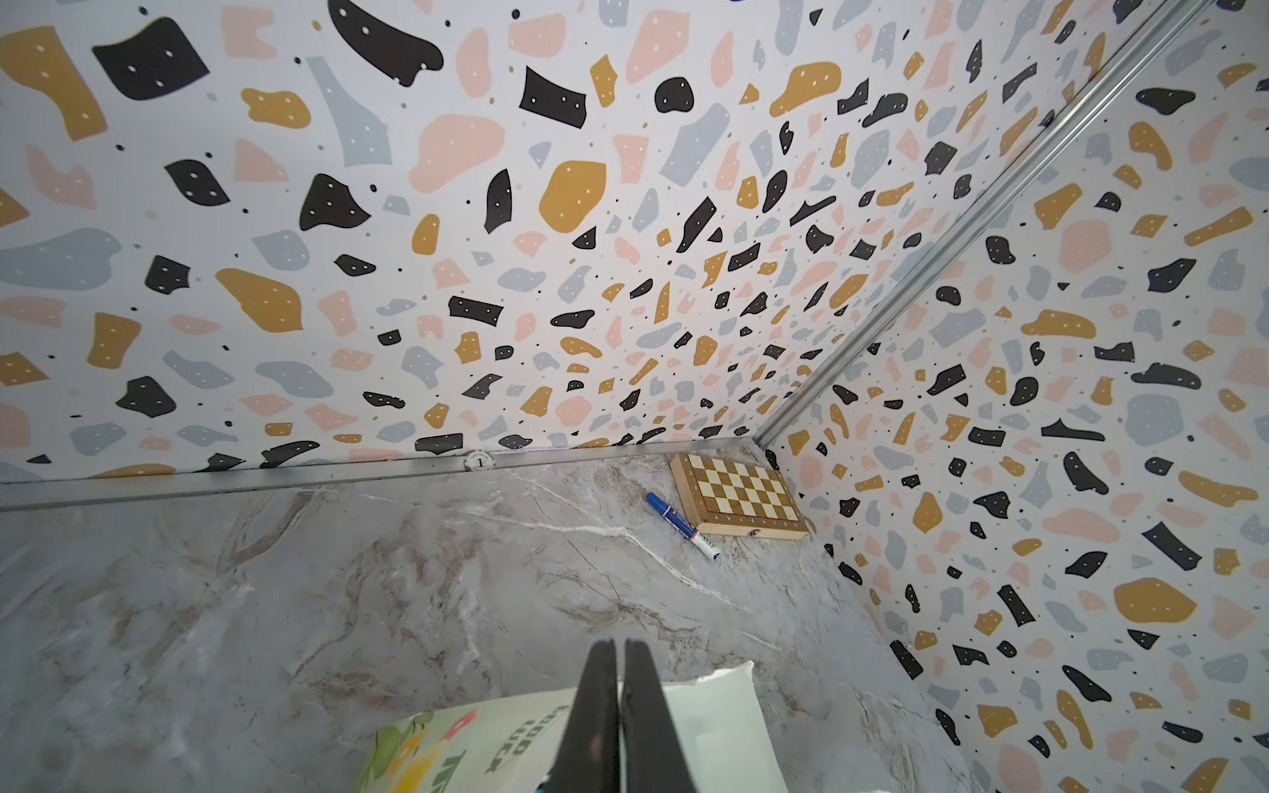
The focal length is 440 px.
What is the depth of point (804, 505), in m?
0.910
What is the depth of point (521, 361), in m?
0.510
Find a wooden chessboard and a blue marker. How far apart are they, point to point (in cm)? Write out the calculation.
Wooden chessboard: at (737, 499), depth ~ 72.2 cm
Blue marker: at (667, 513), depth ~ 64.9 cm
Offset across the image ~ 12.2 cm
Depth offset = 72.2 - 64.9 = 7.3 cm
Distance = sqrt(offset across the image**2 + depth offset**2) = sqrt(12.2**2 + 7.3**2) = 14.2 cm
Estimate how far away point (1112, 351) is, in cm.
59.0
